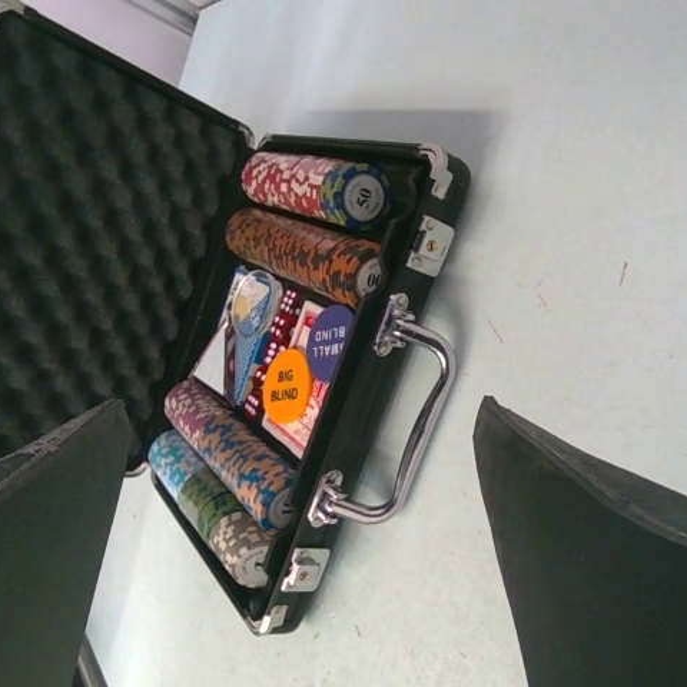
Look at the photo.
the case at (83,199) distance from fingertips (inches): 13.0
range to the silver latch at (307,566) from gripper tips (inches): 9.0
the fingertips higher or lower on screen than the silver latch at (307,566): higher
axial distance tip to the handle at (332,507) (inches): 2.5
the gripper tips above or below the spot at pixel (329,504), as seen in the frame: above
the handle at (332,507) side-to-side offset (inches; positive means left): -0.7
